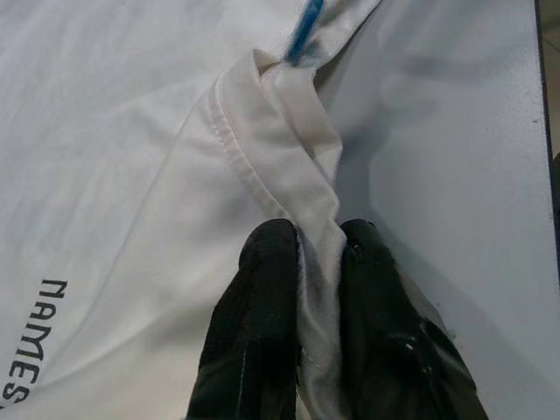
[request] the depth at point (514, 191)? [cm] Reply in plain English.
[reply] From the lens, point (514, 191) is about 9.7 cm away.
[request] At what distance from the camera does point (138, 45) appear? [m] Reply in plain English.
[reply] Point (138, 45) sits 0.200 m from the camera.
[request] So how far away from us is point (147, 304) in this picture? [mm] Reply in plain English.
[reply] From the viewpoint of this photo, point (147, 304) is 123 mm away.
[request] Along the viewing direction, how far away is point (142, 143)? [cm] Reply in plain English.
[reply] The camera is separated from point (142, 143) by 16.7 cm.
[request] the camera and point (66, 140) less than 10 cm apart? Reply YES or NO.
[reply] NO
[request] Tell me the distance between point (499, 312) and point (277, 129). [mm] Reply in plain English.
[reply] Taking depth into account, point (499, 312) and point (277, 129) are 78 mm apart.
